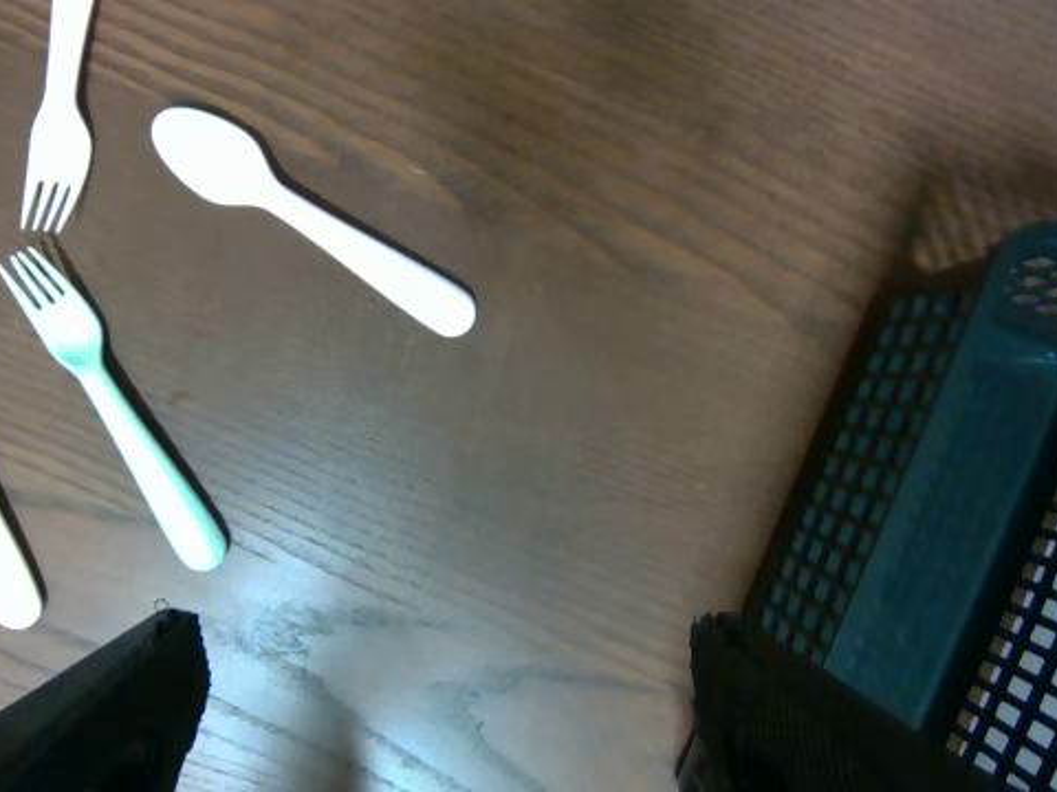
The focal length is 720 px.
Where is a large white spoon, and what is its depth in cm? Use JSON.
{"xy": [208, 150], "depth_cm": 31.2}
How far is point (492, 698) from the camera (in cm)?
33.9
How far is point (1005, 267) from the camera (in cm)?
24.2
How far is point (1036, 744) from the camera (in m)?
0.29
